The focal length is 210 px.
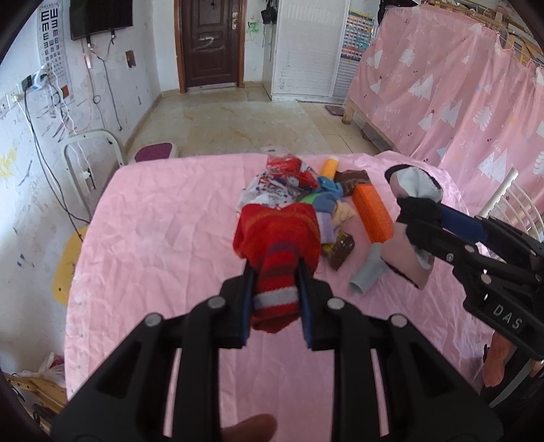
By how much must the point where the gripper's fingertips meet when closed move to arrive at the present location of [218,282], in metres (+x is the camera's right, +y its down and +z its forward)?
(-0.050, 0.025, 0.046)

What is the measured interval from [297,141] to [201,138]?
2.715 feet

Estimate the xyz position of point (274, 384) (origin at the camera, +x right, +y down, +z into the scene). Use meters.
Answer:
(0.000, 0.131, 0.123)

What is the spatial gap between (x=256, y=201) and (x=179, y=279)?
108mm

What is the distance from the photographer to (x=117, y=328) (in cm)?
12.8

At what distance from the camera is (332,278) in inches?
7.38

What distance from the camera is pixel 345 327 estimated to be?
64 millimetres

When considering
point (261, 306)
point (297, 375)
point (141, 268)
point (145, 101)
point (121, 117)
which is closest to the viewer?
point (261, 306)

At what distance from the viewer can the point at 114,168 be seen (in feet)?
4.120

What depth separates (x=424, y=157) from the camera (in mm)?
1116

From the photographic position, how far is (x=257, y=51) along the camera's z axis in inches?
84.02

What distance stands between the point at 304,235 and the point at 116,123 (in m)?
1.871

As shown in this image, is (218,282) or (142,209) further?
(142,209)

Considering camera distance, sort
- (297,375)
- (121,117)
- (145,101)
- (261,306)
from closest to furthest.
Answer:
(261,306) < (297,375) < (121,117) < (145,101)

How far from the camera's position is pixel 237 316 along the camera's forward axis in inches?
2.90

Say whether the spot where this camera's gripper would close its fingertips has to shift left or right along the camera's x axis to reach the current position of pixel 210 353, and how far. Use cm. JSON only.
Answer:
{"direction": "left", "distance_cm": 2.0}

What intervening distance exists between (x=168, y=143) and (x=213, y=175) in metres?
1.408

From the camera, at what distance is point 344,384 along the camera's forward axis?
42 millimetres

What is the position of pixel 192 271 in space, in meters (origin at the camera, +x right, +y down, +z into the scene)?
(-0.076, 0.052, 0.179)

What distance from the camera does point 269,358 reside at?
137 millimetres

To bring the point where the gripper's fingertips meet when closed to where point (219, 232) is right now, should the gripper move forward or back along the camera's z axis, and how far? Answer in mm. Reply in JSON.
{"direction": "forward", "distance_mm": 78}

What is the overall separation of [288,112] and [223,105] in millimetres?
732

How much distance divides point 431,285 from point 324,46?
8.406 feet

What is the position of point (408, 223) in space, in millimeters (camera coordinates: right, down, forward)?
(94, 6, 125)

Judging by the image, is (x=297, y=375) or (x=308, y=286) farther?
(x=297, y=375)

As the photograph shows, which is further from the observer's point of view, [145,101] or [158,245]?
[145,101]

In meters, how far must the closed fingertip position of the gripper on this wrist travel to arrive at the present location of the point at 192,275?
0.090
